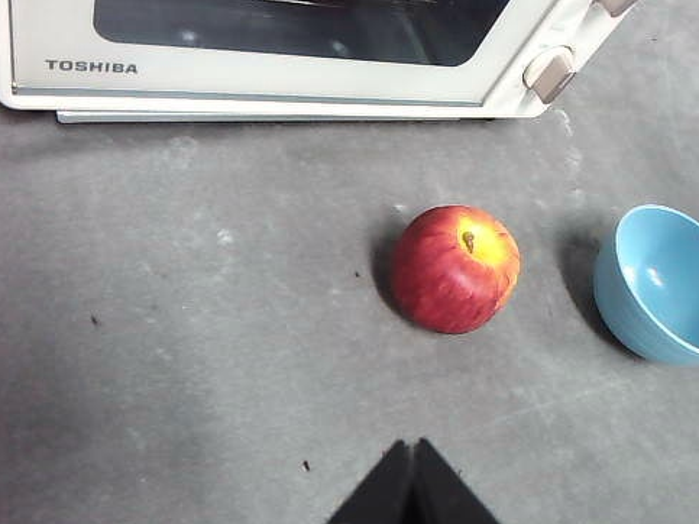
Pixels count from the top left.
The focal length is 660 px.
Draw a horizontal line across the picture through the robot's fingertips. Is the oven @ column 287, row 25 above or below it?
above
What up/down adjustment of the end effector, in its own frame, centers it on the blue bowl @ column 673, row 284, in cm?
down by 9.8 cm
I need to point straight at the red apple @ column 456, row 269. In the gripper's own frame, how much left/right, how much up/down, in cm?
right by 2.3 cm and down by 4.1 cm
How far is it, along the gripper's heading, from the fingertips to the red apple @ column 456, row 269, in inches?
approx. 9.5 in
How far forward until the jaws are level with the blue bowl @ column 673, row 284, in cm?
approx. 38.0 cm
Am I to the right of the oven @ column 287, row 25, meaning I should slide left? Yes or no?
yes
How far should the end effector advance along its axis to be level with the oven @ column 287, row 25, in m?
approx. 0.279 m
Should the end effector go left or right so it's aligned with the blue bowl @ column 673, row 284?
right
